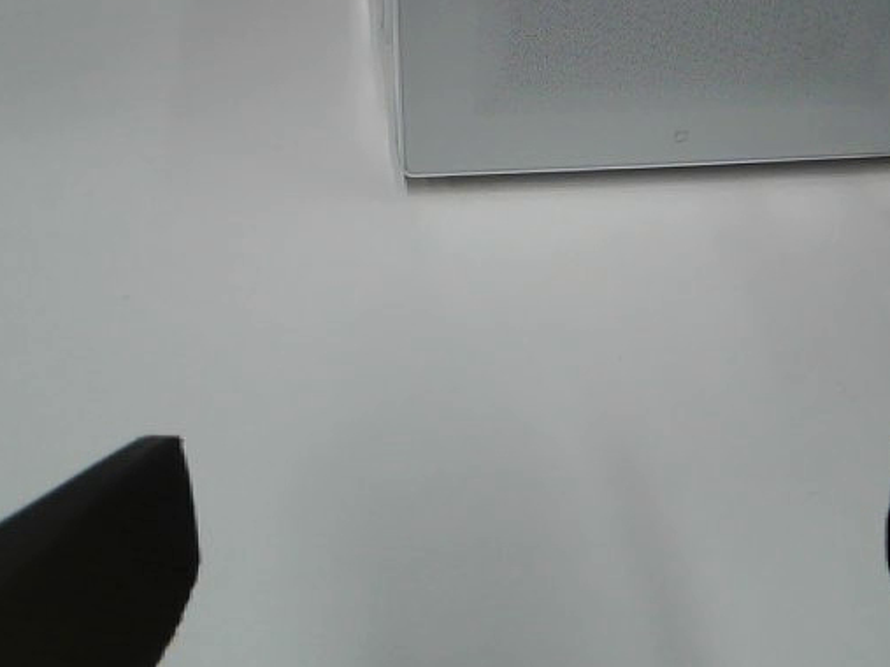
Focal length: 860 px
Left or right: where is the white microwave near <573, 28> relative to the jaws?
right
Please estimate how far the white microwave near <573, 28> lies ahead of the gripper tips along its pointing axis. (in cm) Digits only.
36.0
